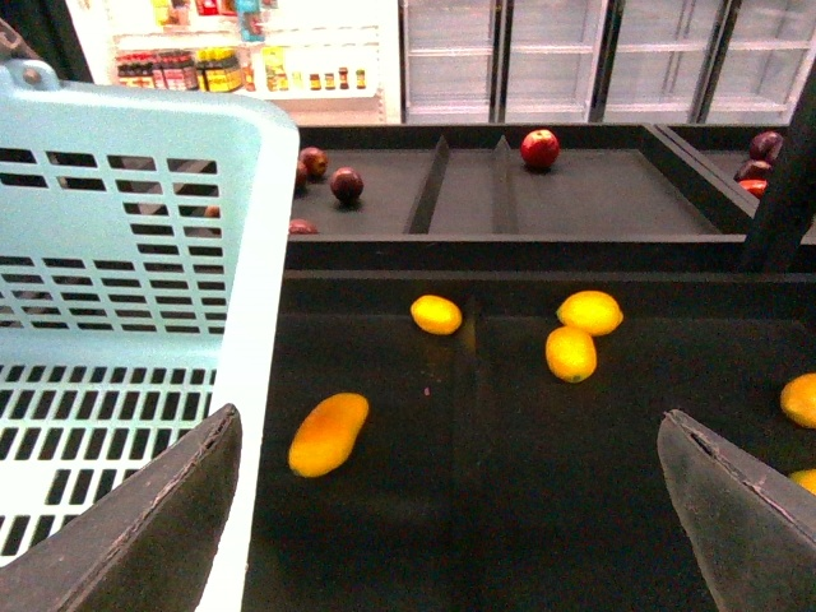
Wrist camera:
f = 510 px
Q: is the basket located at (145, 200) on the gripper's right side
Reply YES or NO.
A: NO
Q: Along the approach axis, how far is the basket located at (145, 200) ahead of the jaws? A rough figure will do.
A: around 20 centimeters
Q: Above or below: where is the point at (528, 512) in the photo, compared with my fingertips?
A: below
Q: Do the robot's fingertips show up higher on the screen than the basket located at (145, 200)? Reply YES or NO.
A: NO
